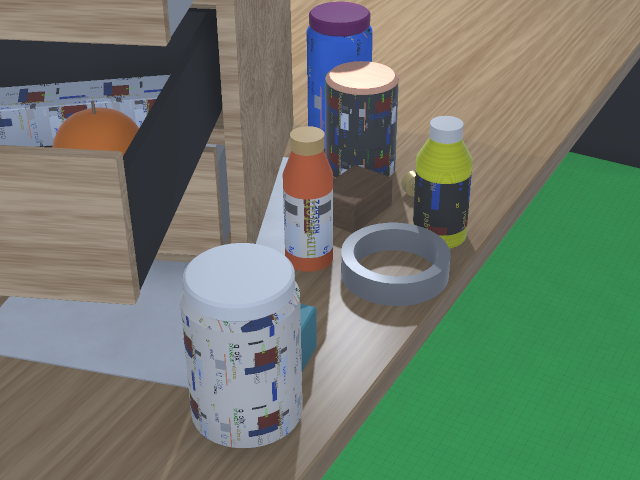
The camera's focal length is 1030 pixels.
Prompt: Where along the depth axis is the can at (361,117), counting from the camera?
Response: approx. 102.8 centimeters

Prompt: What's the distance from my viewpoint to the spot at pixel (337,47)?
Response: approx. 106.5 centimeters

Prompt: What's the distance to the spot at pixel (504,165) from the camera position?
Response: approx. 111.1 centimeters

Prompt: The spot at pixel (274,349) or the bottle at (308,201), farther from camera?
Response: the bottle at (308,201)

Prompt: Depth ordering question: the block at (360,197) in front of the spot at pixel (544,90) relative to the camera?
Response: yes

